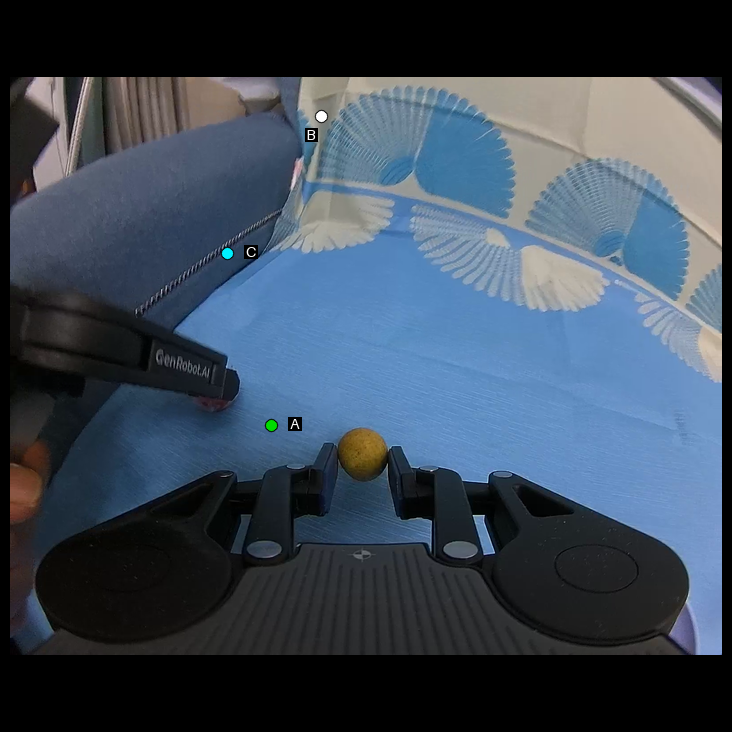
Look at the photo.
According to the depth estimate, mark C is 31.9 cm from the camera.
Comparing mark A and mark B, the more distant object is mark B.
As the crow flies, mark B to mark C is 24.8 cm.
